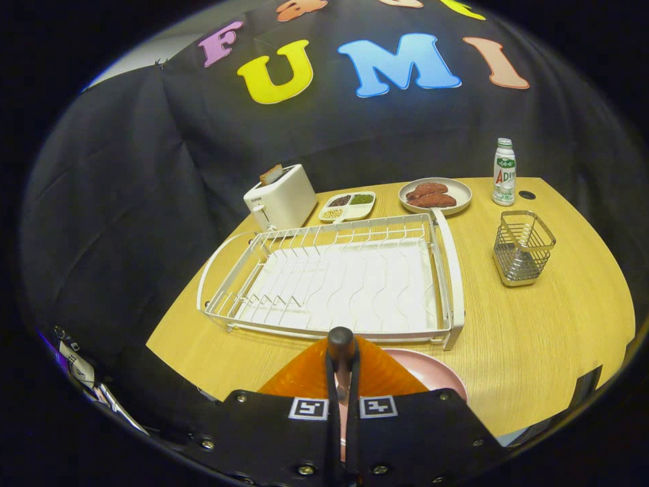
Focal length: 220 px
### Tell me whether the surface at (445, 381) is closer to the camera than the surface at (234, 206). (yes/no)
Yes.

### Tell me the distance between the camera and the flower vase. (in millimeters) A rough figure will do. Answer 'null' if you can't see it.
null

### Locate a small bottle and estimate the distance from the camera (millimeters). Answer 'null' if you can't see it.
(505, 171), 367 millimeters

### Give the pixel coordinates of the pink plate. Answer 'null' if you can't see it.
(430, 373)

### Give the pixel coordinates of the white toaster. Answer 'null' if you can't see it.
(280, 197)

